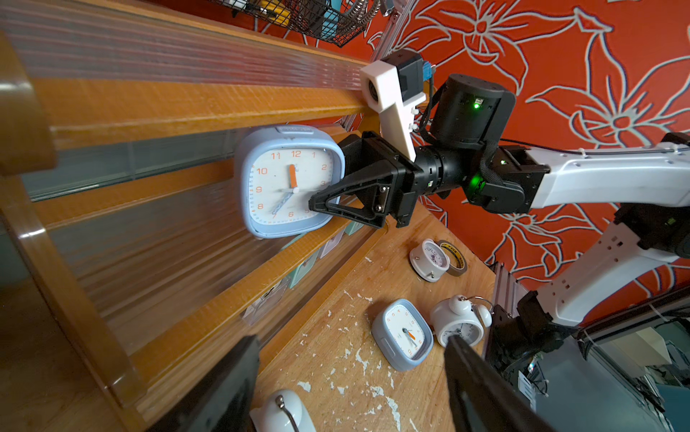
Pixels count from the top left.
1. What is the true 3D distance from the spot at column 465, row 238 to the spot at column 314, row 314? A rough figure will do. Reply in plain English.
It comes to 27 in.
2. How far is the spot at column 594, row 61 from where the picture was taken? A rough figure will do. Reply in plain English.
I'd say 22 in.
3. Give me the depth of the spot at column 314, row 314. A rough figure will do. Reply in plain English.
Around 14 in.
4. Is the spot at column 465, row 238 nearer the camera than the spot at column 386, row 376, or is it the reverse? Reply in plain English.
the spot at column 386, row 376
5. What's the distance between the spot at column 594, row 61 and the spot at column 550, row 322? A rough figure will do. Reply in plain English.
My estimate is 22 in.
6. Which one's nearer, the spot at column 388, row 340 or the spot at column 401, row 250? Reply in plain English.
The nearer one is the spot at column 388, row 340.
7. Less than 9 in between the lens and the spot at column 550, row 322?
no
